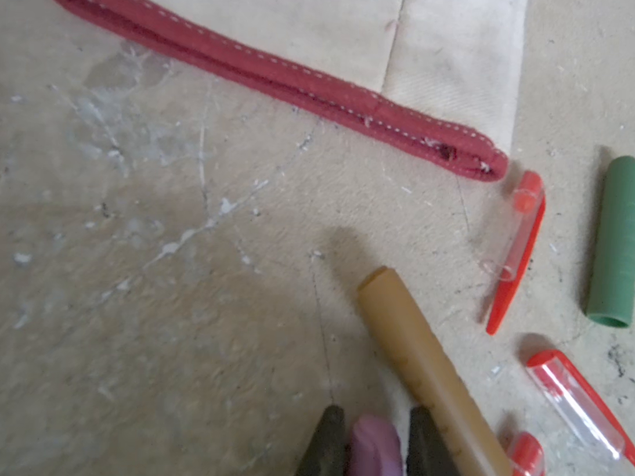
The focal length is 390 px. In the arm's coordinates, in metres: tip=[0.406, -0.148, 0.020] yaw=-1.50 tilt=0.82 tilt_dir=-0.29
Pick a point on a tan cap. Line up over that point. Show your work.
Tan cap: pixel (428, 379)
Going straight down, the gripper lands at: (375, 432)
Gap right in the picture ≈ 0.011 m
Gap up in the picture ≈ 0.011 m
Picture right, in the arm's axes = (cos(yaw), sin(yaw)) = (cos(-1.50), sin(-1.50)) = (0.071, -0.997)
Picture up, in the arm's axes = (-sin(yaw), cos(yaw)) = (0.997, 0.071)
Move = gap right × picture right + gap up × picture up = 0.011 × (0.071, -0.997) + 0.011 × (0.997, 0.071) = (0.012, -0.010) m
Target = tip + move = (0.406, -0.148) + (0.012, -0.010) = (0.418, -0.158) m
Distance to move = √(0.012² + (-0.010)²) = 0.016 m
Lined up already (within 0.02 m)? 0.016 < 0.02, so yes
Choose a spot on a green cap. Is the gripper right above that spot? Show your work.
Green cap: pixel (617, 240)
Going straight down, the gripper lands at: (375, 432)
Gap right in the picture ≈ 0.086 m
Gap up in the picture ≈ 0.050 m
Picture right, in the arm's axes = (cos(yaw), sin(yaw)) = (cos(-1.50), sin(-1.50)) = (0.071, -0.997)
Picture up, in the arm's axes = (-sin(yaw), cos(yaw)) = (0.997, 0.071)
Move = gap right × picture right + gap up × picture up = 0.086 × (0.071, -0.997) + 0.050 × (0.997, 0.071) = (0.056, -0.082) m
Target = tip + move = (0.406, -0.148) + (0.056, -0.082) = (0.462, -0.230) m
Distance to move = √(0.056² + (-0.082)²) = 0.099 m
Lined up (within 0.02 m)? 0.099 ≥ 0.02, so no
